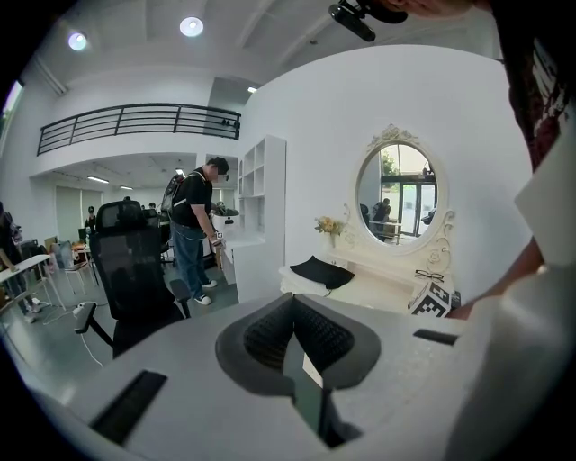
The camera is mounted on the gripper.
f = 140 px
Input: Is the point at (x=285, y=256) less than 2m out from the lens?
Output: Yes
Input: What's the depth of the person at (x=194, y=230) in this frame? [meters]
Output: Roughly 1.3m
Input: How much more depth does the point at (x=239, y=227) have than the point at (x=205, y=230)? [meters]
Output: Roughly 1.0m
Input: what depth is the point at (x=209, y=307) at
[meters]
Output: Roughly 1.3m
